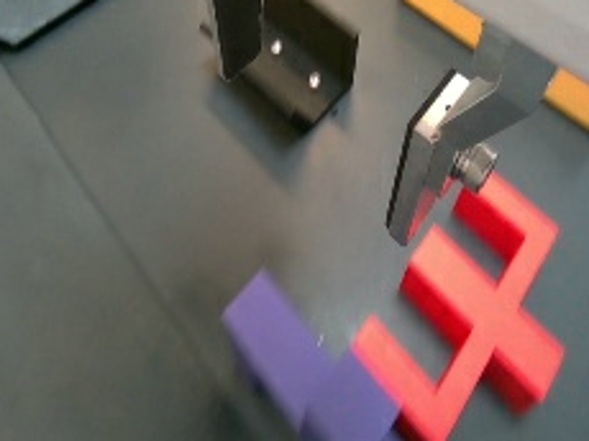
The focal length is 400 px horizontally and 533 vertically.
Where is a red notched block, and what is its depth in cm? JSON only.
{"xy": [482, 316], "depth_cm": 26.2}
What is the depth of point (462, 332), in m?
0.270
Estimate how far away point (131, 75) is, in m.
0.396
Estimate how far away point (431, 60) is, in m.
0.406
